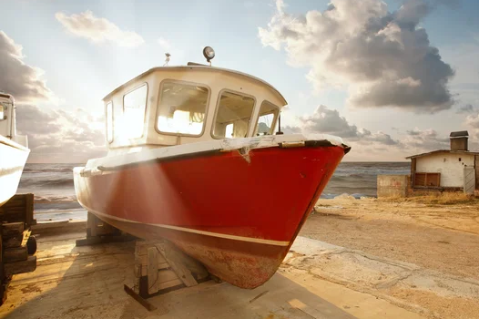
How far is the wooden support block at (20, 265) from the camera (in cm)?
317.8
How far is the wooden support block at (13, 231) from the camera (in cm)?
328.3
